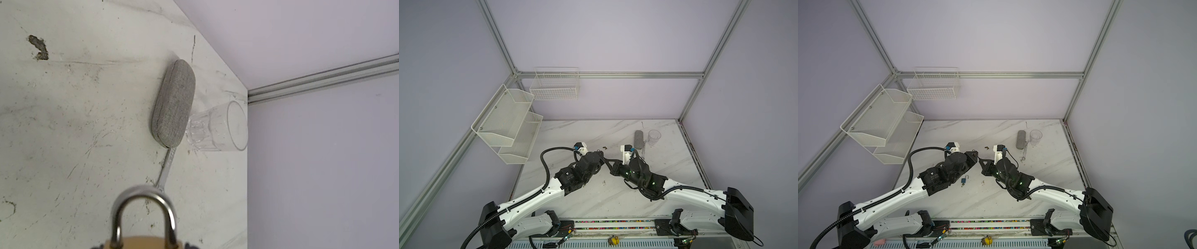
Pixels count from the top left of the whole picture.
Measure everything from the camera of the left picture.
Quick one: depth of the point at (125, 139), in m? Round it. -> 0.42 meters, roughly.
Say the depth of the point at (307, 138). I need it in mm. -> 811 millimeters from the camera.
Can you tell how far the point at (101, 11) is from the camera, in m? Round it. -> 0.42 meters, roughly.
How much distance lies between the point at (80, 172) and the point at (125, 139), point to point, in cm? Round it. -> Close to 9 centimeters.
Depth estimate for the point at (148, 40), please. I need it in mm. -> Close to 505 millimeters.
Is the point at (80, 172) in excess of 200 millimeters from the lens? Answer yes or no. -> Yes
